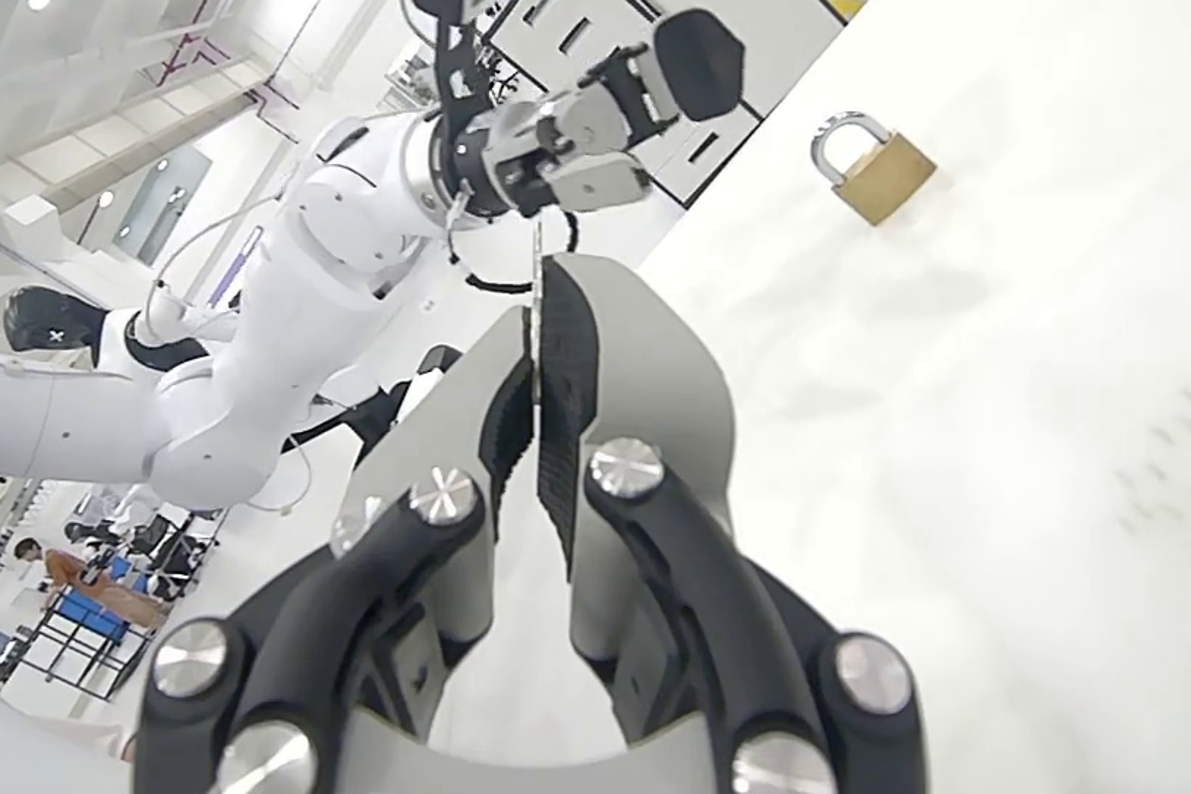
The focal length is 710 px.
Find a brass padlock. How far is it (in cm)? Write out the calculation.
Pixel: (895, 169)
Opposite edges: (837, 195), (892, 132)
Size in the image = √((892 - 837)² + (195 - 132)²) = 84 px
Actual size ≈ 4.1 cm
Distance from the camera = focal length · actual size / size in the image = 710 · 4.1 / 84 = 34.7 cm
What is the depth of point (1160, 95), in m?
0.259
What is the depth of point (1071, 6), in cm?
33.0
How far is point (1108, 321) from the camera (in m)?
0.230
